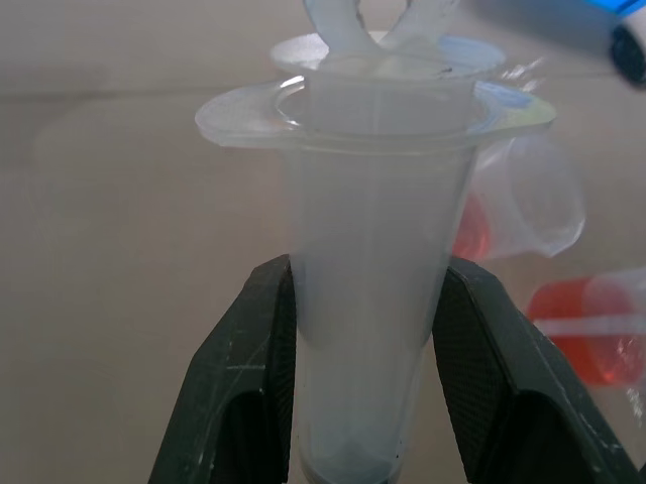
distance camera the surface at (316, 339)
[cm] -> 8.9cm
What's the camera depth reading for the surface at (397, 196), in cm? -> 7.0cm
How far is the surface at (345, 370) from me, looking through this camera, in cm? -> 8.9cm
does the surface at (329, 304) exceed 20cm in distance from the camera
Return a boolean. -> False
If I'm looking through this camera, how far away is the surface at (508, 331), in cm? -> 6.4cm
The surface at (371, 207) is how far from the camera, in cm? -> 7.1cm
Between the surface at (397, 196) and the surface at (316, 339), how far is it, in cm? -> 3.8cm
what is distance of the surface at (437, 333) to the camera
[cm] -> 8.7cm
